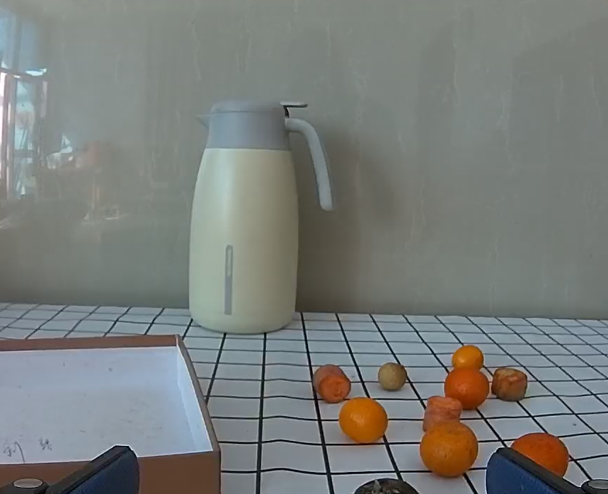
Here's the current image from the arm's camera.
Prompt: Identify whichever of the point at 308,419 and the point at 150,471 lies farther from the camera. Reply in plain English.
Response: That's the point at 308,419.

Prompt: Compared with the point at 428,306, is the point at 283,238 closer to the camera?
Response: yes

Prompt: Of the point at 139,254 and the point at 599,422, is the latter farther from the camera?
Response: no

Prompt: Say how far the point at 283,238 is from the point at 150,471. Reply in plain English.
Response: They're about 395 mm apart.

